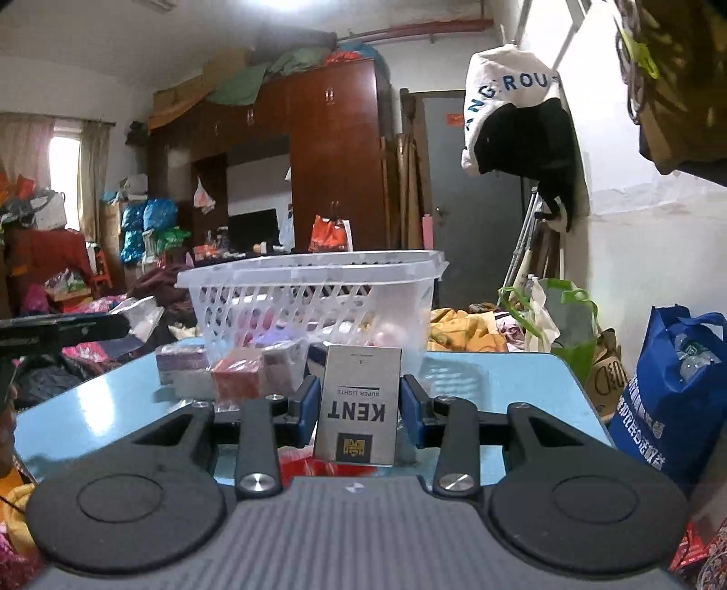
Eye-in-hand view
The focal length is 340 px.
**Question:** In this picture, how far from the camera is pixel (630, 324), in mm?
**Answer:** 728

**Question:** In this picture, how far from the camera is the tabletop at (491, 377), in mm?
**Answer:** 336

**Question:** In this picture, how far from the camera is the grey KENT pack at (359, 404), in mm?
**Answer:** 123

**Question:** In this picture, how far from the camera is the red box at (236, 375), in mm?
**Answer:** 242

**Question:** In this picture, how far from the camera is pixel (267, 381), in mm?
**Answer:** 260

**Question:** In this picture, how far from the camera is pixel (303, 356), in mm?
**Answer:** 286

